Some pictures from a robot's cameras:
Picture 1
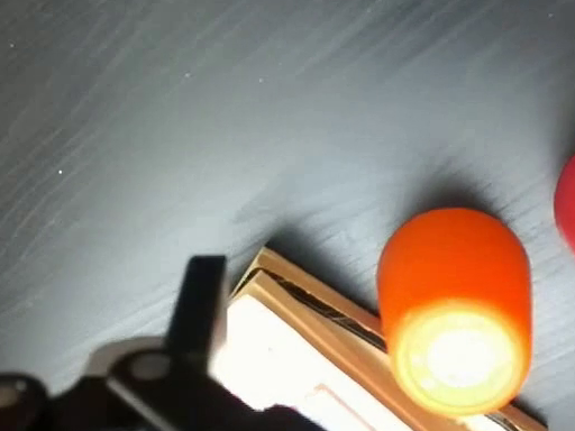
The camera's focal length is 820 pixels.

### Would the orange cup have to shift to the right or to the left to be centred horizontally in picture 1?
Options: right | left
left

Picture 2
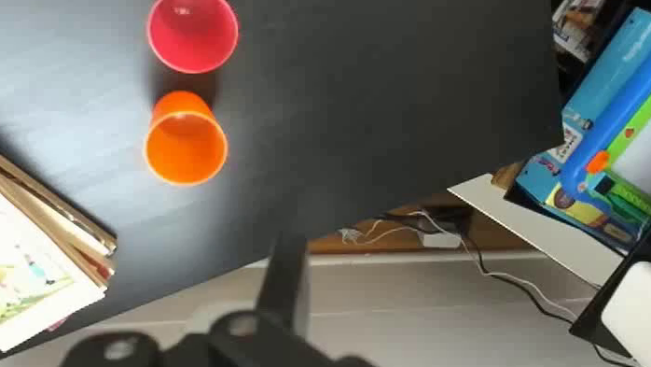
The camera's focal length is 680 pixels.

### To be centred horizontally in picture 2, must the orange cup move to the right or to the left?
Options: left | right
right

